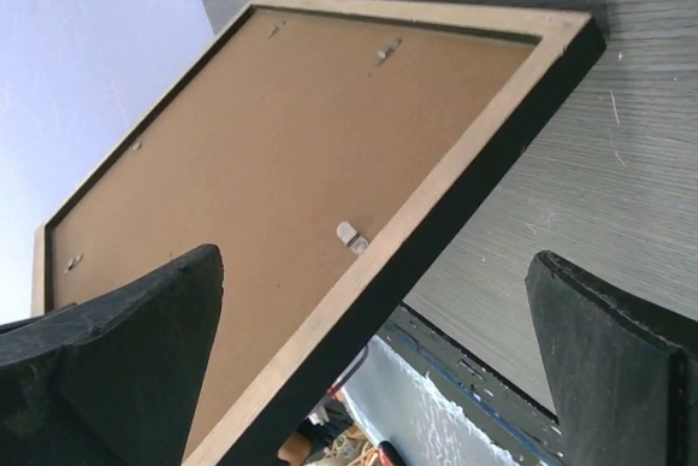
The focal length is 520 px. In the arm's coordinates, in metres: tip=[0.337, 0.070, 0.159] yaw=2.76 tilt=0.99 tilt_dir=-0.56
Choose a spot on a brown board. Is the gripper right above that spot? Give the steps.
Brown board: pixel (358, 110)
Going straight down, the gripper lands at: (683, 102)
Error right in the image ~ -0.135 m
Error up in the image ~ -0.049 m
Image right, in the arm's axes = (cos(yaw), sin(yaw)) = (cos(2.76), sin(2.76)) = (-0.928, 0.372)
Image up, in the arm's axes = (-sin(yaw), cos(yaw)) = (-0.372, -0.928)
Move = error right * image right + error up * image up = -0.135 * (-0.928, 0.372) + (-0.049) * (-0.372, -0.928) = (0.144, -0.005) m
Goal = tip + move = (0.337, 0.070) + (0.144, -0.005) = (0.481, 0.065) m
Distance to move = sqrt(0.144**2 + (-0.005)**2) = 0.144 m
Lined up (within 0.02 m)? 0.144 >= 0.02, so no
